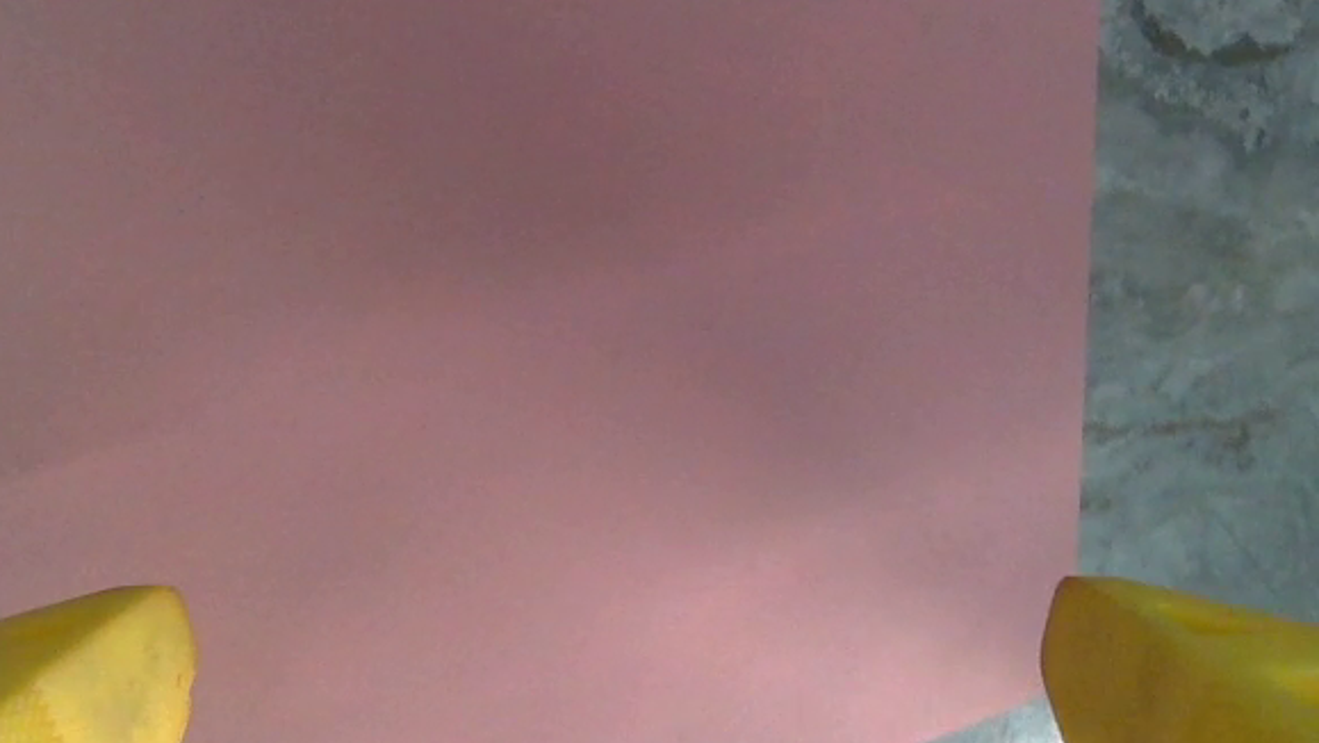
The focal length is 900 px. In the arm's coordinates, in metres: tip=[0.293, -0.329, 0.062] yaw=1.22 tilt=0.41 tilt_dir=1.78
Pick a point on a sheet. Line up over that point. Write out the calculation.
Sheet: pixel (502, 251)
Going straight down, the gripper lands at: (511, 465)
Gap right in the picture ≈ 0.000 m
Gap up in the picture ≈ 0.033 m
Picture right, in the arm's axes = (cos(yaw), sin(yaw)) = (cos(1.22), sin(1.22)) = (0.344, 0.939)
Picture up, in the arm's axes = (-sin(yaw), cos(yaw)) = (-0.939, 0.344)
Move = gap right * picture right + gap up * picture up = 0.000 * (0.344, 0.939) + 0.033 * (-0.939, 0.344) = (-0.031, 0.011) m
Target = tip + move = (0.293, -0.329) + (-0.031, 0.011) = (0.262, -0.318) m
Length of the move = sqrt((-0.031)^2 + 0.011^2) = 0.033 m
Lined up to begin with (within 0.02 m)? 0.033 >= 0.02, so no
